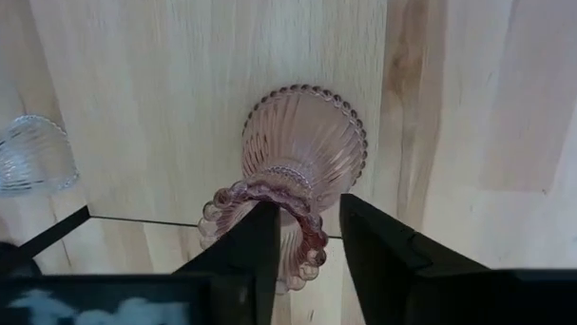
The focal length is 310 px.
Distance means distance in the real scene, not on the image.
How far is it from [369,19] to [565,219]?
19.3 centimetres

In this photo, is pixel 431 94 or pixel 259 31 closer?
pixel 259 31

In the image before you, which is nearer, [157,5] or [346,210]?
[346,210]

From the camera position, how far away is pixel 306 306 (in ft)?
0.89

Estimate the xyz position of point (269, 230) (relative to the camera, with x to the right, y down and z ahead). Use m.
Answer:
(-0.005, 0.017, 0.078)

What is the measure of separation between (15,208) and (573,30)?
0.46 meters

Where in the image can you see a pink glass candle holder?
(298, 144)

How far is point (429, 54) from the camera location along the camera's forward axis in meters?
0.19

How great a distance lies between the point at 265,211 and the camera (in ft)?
0.29

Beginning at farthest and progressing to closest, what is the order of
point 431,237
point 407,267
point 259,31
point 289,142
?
point 431,237, point 259,31, point 289,142, point 407,267

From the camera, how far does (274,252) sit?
8.4 centimetres

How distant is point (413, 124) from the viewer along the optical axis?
7.98 inches

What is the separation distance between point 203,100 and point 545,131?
0.681 ft

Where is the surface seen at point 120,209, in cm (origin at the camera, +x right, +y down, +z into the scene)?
(-11.8, 3.3, 21.6)

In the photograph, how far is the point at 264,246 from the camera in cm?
7.1

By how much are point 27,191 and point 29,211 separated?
0.88 inches

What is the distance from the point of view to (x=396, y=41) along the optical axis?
0.19 metres

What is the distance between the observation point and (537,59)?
0.584 feet
